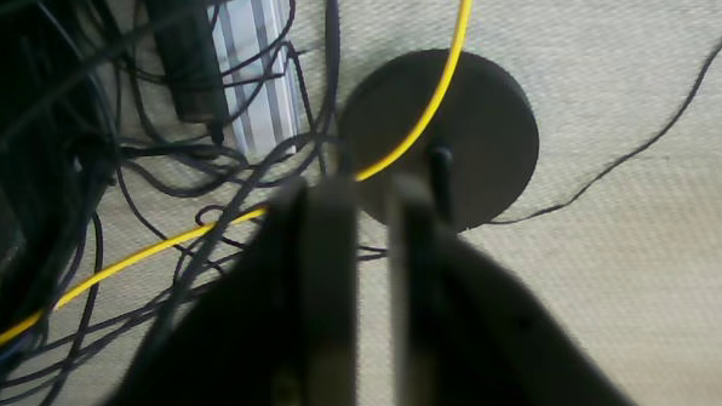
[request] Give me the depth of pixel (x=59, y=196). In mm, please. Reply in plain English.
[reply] That's 635 millimetres.
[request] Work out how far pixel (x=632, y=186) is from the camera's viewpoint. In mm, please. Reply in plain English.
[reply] It's about 768 millimetres away.
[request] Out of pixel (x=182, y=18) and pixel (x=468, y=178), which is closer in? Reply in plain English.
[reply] Pixel (x=182, y=18) is closer to the camera.
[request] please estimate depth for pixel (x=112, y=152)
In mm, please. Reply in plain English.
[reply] Approximately 694 millimetres.
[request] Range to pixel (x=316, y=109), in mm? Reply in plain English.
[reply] Looks like 711 millimetres.
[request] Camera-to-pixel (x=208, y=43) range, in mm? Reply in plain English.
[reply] Maybe 622 millimetres.
